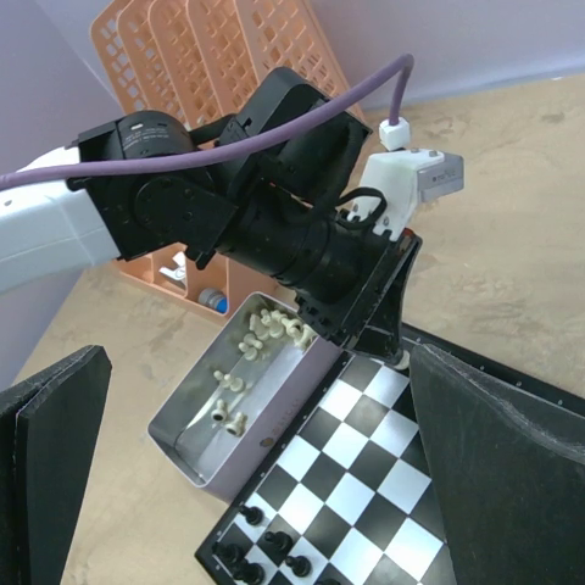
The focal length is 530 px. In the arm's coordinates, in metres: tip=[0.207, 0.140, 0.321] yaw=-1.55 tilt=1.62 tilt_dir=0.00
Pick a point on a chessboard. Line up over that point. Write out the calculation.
Chessboard: at (334, 524)
Going straight down, the gripper lands: below the image
Error right in the image ≈ -0.110 m
Error up in the image ≈ 0.058 m
Image right, in the arm's axes = (cos(yaw), sin(yaw)) = (cos(-1.55), sin(-1.55)) = (0.021, -1.000)
Image up, in the arm's axes = (-sin(yaw), cos(yaw)) = (1.000, 0.021)
Move = error right × image right + error up × image up = -0.110 × (0.021, -1.000) + 0.058 × (1.000, 0.021) = (0.056, 0.111) m
Target = tip + move = (0.207, 0.140) + (0.056, 0.111) = (0.263, 0.251) m
Length of the move = √(0.056² + 0.111²) = 0.124 m
Already lined up (within 0.02 m)? 0.124 ≥ 0.02, so no
